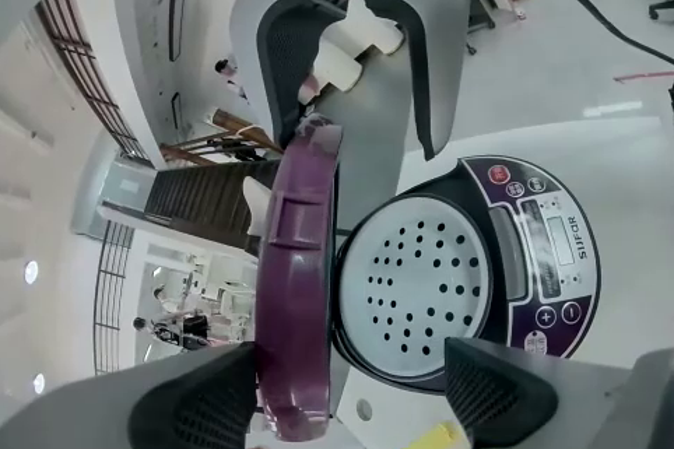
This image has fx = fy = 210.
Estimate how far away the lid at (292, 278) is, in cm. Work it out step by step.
Real size ≈ 3.2 cm
Opposite edges: (257, 277), (330, 280)
Apparent size = √((330 - 257)² + (280 - 277)²) = 73 px
Distance = focal length · real size / apparent size = 210 · 3.2 / 73 = 9.2 cm
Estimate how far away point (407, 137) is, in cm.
133.9
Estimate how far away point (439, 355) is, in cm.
21.6
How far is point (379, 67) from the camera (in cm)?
189.2
